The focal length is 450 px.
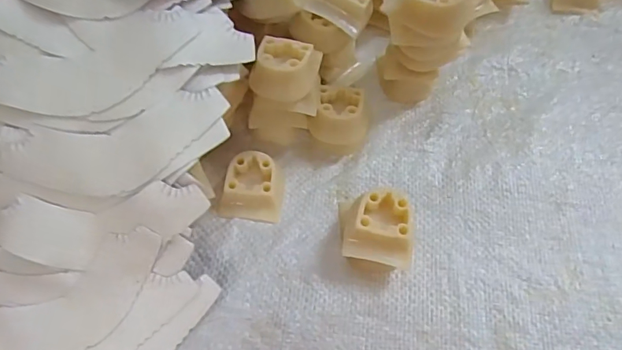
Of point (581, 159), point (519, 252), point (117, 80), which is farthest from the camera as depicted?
point (581, 159)

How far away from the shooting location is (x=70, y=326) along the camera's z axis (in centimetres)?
23.0

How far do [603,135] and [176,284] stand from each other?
299 mm

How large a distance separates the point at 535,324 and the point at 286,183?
0.166m

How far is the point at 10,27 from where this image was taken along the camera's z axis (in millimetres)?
235

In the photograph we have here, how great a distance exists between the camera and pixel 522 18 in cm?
37.6

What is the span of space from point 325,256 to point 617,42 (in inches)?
11.78

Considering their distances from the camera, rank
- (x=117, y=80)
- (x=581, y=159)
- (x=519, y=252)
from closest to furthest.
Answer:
1. (x=117, y=80)
2. (x=519, y=252)
3. (x=581, y=159)

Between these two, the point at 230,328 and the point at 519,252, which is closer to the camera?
the point at 230,328

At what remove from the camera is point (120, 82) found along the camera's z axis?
0.227 metres

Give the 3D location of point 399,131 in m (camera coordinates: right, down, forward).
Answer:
(0.062, -0.030, 0.313)

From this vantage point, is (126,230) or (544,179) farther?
(544,179)

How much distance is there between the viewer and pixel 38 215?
23.2cm

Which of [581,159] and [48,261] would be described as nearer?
[48,261]

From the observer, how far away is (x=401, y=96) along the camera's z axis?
330 mm

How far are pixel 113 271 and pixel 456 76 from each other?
26.9 cm

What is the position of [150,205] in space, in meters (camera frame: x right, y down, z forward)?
(-0.080, 0.015, 0.223)

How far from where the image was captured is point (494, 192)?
11.45 inches

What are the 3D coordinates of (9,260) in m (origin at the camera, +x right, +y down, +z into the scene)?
(-0.156, 0.044, 0.232)

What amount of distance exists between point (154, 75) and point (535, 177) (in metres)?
0.243

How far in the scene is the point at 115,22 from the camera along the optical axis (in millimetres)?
232

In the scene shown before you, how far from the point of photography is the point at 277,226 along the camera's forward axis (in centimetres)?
27.8

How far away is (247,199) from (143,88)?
89 mm
